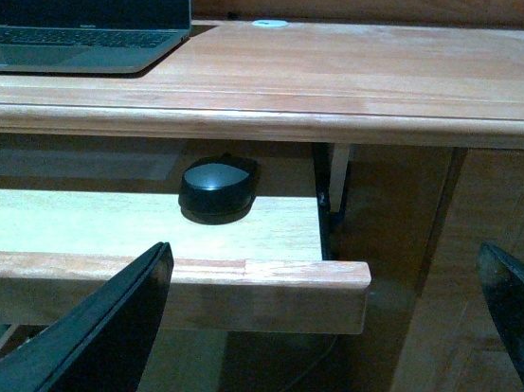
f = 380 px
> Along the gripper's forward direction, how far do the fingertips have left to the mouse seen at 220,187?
To be level with the mouse seen at 220,187, the gripper must still advance 0.173 meters.
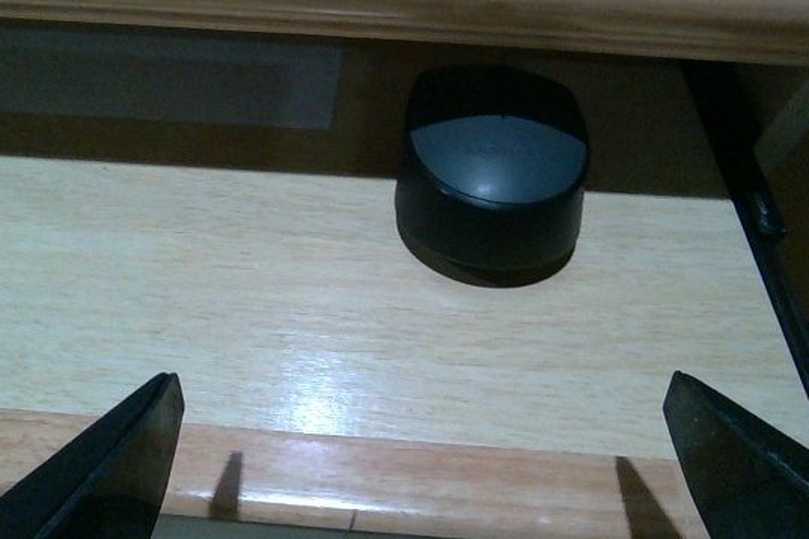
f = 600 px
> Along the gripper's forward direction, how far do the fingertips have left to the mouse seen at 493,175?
To be level with the mouse seen at 493,175, the gripper must still advance 0.087 meters.
